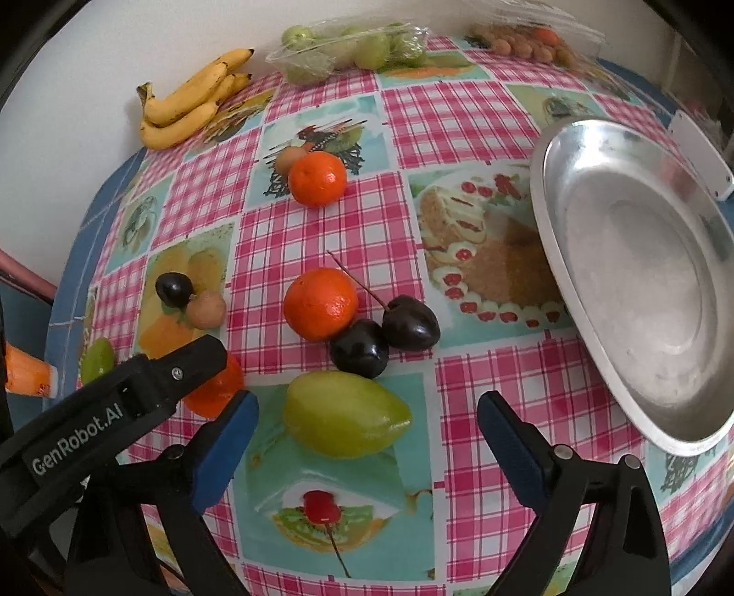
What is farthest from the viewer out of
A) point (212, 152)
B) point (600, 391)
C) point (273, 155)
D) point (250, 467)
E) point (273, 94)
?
point (273, 94)

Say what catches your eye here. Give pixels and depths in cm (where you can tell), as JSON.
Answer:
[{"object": "steel plate", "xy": [642, 274]}, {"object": "orange", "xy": [319, 303], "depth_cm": 12.3}]

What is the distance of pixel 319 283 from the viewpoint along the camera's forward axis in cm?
12.5

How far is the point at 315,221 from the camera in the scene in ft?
0.57

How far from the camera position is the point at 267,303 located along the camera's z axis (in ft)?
0.54

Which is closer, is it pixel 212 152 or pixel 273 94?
pixel 212 152

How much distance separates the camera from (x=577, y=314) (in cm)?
9.1

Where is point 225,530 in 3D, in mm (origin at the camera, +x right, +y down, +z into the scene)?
(-88, 136, 122)

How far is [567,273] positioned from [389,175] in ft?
0.42

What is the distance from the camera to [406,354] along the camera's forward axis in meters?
0.14

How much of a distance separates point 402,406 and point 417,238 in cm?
9.3

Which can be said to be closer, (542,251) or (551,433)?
(551,433)

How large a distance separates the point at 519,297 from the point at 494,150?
115 millimetres

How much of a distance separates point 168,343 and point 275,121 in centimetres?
23.5

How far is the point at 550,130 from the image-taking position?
0.390ft

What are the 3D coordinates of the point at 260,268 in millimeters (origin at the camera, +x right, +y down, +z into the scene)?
(-69, -31, 173)

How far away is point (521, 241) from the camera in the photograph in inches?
5.45

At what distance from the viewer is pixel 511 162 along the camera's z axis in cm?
15.5
